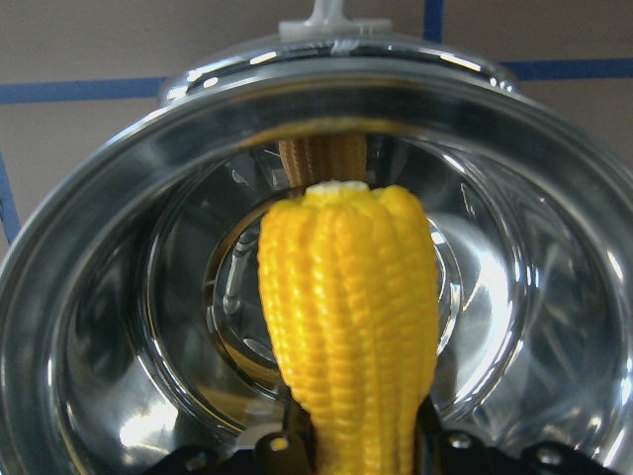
A straight line from the corn at (x=348, y=317) to point (x=69, y=137) would be 211 millimeters long.
A straight line from point (x=477, y=21) to point (x=335, y=261) would be 186 millimeters long.
A straight line from point (x=577, y=77) to point (x=489, y=93) would be 159 millimeters long.
A straight line from point (x=108, y=277) to point (x=236, y=110) would be 96 millimeters long.
For point (x=108, y=277) versus the corn at (x=348, y=317), the deeper object is point (x=108, y=277).
